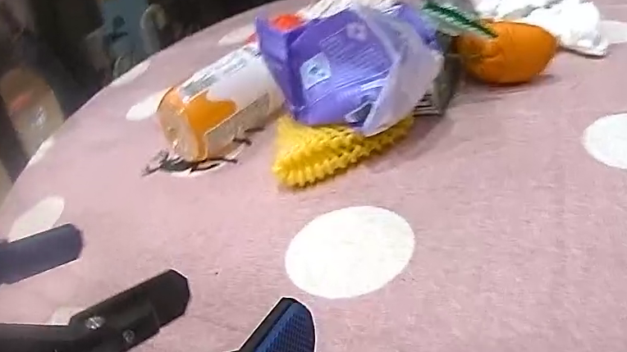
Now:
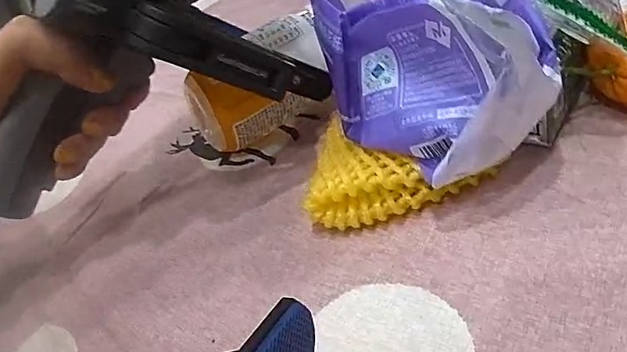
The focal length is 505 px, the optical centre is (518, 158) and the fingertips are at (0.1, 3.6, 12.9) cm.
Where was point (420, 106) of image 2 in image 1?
[348, 85]
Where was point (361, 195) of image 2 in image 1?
[314, 155]
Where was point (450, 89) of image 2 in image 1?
[368, 70]
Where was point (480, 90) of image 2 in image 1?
[388, 65]
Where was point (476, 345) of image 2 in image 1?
[413, 227]
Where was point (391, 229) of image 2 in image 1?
[337, 179]
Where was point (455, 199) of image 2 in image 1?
[381, 154]
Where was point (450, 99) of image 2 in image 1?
[369, 77]
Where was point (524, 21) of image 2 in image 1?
[411, 26]
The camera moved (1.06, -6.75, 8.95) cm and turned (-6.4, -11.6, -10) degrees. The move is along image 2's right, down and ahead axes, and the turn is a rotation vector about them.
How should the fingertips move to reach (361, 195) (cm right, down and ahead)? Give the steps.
Same point in image 1: (314, 155)
Lens distortion: small
Without the rotation = (314, 155) rotated by (6.4, 11.6, 10) degrees = (432, 75)
Parallax in y = 75 - 195 = -120 px
Pixels from centre = 75 - 158 = -83 px
Depth = (focal length * move down - pixels from centre * move ahead) / parallax = (505 * (-6.75) - (-83) * 8.95) / (-120) = (-3408.75 - (-742.85)) / (-120) = -2665.9 / (-120) = 22.2 cm
Right of the camera ~ -7.2 cm
Down from the camera ~ 1.7 cm
From the fingertips = (right, down, depth) - fingertips = (-7.2, 1.7, 22.2) - (0.1, 3.6, 12.9) = (-7.3, -1.9, 9.3) cm
Between the fingers? no
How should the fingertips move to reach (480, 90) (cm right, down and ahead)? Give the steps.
Same point in image 1: (388, 65)
Lens distortion: small
Without the rotation = (388, 65) rotated by (6.4, 11.6, 10) degrees = (513, -4)
Parallax in y = -4 - 90 = -94 px
Pixels from centre = -4 - 158 = -162 px
Depth = (focal length * move down - pixels from centre * move ahead) / parallax = (505 * (-6.75) - (-162) * 8.95) / (-94) = (-3408.75 - (-1449.9)) / (-94) = -1958.85 / (-94) = 20.8 cm
Right of the camera = (x - centre x) * depth / focal length = (480 - 518) * 20.8 / 505 = -1.6 cm
Down from the camera = (y - centre y) * depth / focal length = (90 - 158) * 20.8 / 505 = -2.8 cm
From the fingertips = (right, down, depth) - fingertips = (-1.6, -2.8, 20.8) - (0.1, 3.6, 12.9) = (-1.7, -6.4, 7.9) cm
Between the fingers? no
